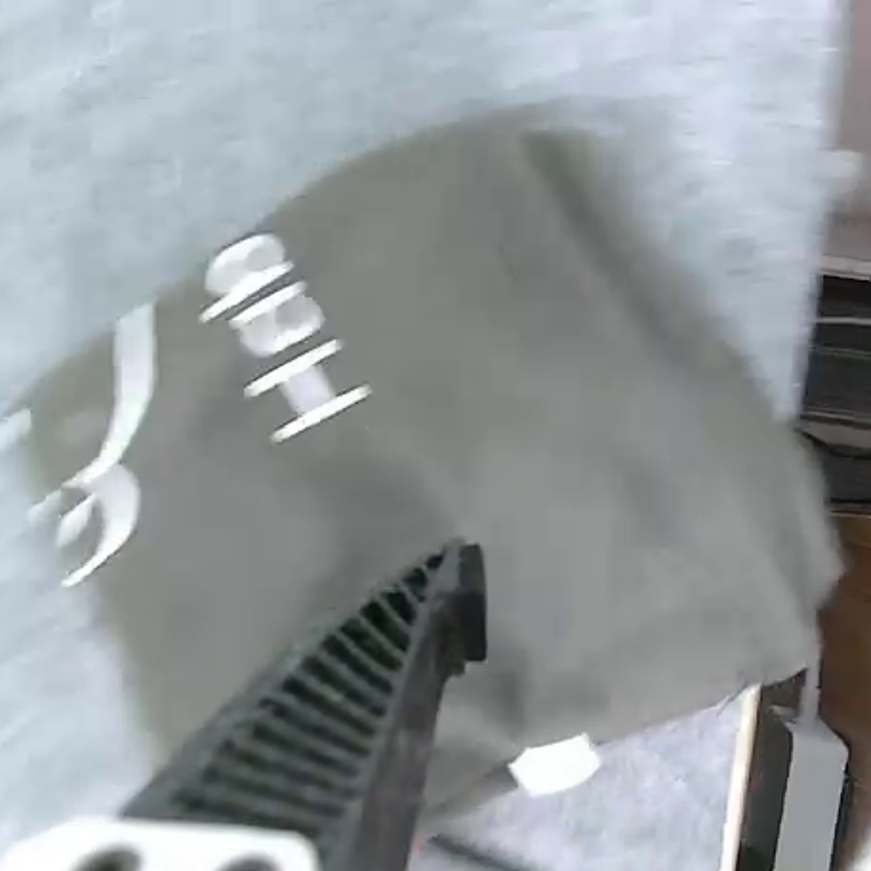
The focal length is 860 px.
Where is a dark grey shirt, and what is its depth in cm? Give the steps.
Position in the image: (509, 439)
Opposite edges: (125, 666), (724, 331)
Size in pixels = √((724 - 125)² + (666 - 331)²) = 686 px
True size ≈ 18.4 cm
Depth = focal length · true size / size in pixels = 860 · 18.4 / 686 = 23.1 cm
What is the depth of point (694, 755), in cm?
23.6
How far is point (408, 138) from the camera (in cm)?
22.7
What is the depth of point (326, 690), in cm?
9.7
